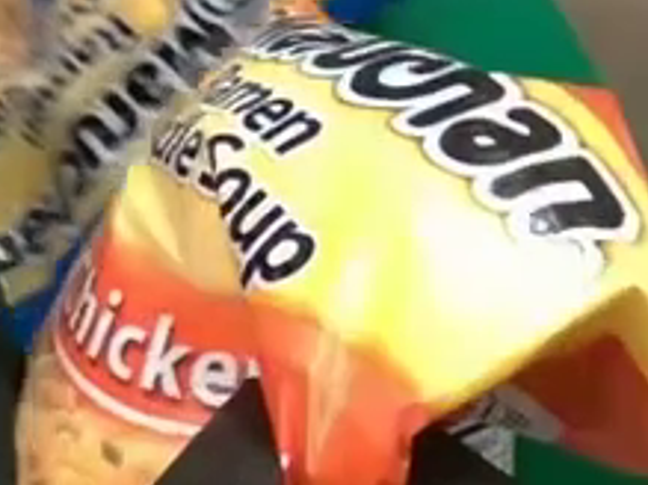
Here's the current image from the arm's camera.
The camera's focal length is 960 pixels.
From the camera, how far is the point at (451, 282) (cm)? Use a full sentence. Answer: The camera is separated from the point at (451, 282) by 8.9 centimetres.
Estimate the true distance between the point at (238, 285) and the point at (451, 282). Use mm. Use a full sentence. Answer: The distance separating the point at (238, 285) and the point at (451, 282) is roughly 24 millimetres.
